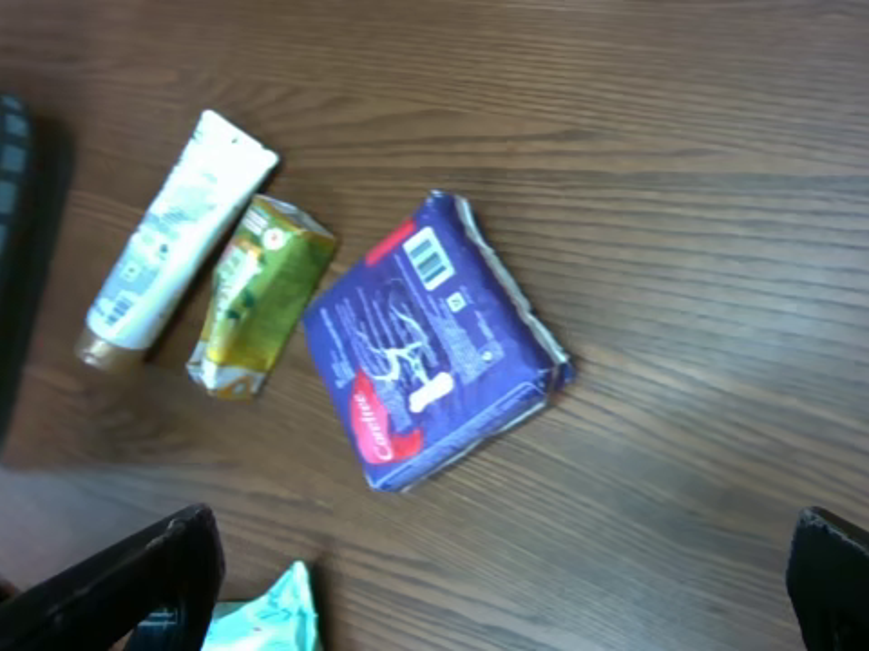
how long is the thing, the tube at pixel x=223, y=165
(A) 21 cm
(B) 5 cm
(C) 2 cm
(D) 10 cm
A

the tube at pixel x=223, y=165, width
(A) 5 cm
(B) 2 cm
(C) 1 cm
A

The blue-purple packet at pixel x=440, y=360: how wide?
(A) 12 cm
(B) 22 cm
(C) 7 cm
A

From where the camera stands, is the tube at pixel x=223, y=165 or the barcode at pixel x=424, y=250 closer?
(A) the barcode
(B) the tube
A

